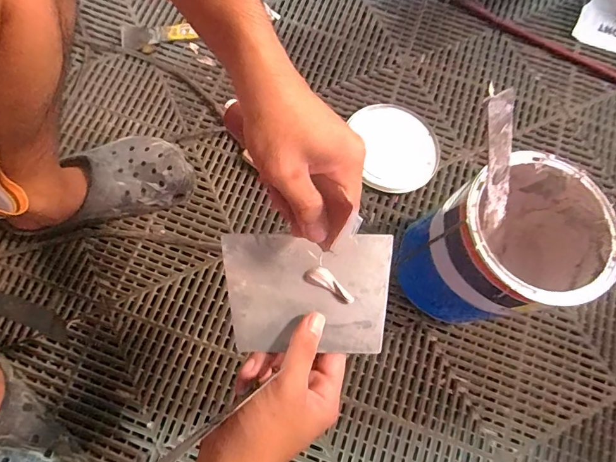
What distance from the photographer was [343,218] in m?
0.30

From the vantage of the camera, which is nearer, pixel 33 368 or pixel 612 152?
pixel 33 368

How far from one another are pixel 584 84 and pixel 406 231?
0.40 meters

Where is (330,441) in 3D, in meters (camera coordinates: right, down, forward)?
(0.028, 0.269, 0.539)

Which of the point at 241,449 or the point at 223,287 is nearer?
the point at 241,449

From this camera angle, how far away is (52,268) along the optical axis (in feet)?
1.82

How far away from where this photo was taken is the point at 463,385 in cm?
57.9

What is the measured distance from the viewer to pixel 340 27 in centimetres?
74.2

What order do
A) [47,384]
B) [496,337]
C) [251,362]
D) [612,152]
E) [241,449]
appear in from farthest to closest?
[612,152]
[496,337]
[47,384]
[251,362]
[241,449]

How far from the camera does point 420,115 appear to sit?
2.277 ft

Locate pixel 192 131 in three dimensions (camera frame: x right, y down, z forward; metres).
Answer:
(-0.183, -0.156, 0.641)

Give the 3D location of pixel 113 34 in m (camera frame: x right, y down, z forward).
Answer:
(-0.326, -0.330, 0.672)

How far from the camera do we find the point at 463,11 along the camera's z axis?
766 millimetres

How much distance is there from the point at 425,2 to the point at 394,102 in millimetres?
217

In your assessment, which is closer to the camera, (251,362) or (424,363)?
(251,362)

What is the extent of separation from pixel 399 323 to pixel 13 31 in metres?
0.54

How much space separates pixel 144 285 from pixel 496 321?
494 mm

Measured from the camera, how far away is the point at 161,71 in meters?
0.67

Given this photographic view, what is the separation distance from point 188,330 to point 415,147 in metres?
0.44

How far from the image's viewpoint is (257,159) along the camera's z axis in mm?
283

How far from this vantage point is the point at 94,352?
21.08 inches

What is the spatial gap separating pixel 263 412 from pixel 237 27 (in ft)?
0.84

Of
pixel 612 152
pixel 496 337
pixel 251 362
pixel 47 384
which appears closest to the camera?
pixel 251 362
